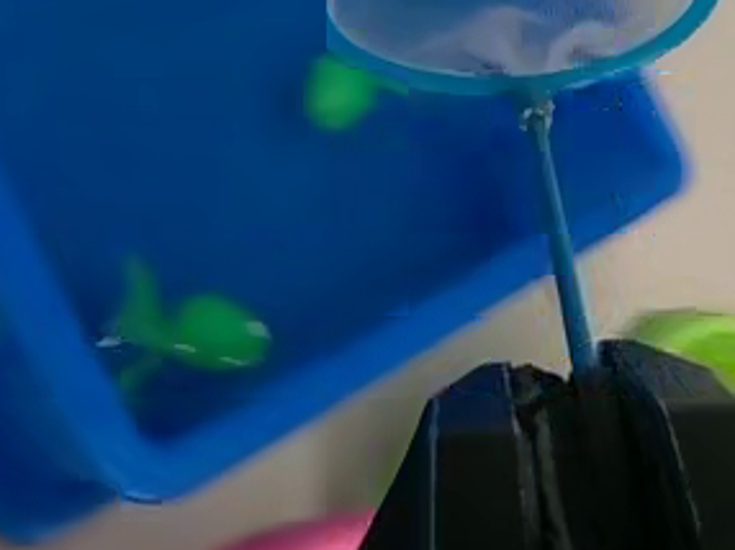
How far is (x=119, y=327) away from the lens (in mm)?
252

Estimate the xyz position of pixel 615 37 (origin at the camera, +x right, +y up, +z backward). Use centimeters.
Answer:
(4.7, 4.5, -18.9)

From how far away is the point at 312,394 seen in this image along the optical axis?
216 mm

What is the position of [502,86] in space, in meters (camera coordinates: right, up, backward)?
(0.025, 0.035, -0.189)

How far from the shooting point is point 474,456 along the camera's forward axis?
0.228 feet

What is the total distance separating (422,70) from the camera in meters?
0.192

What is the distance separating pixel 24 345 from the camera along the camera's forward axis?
193 mm

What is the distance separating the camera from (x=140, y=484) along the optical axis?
19.6 cm

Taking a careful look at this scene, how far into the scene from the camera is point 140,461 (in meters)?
0.196

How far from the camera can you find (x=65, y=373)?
19.4 centimetres

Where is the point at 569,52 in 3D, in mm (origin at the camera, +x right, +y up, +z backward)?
(38, 41, -188)

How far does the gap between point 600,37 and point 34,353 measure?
4.71 inches

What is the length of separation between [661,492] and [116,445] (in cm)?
14.6

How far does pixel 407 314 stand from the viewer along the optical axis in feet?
0.770
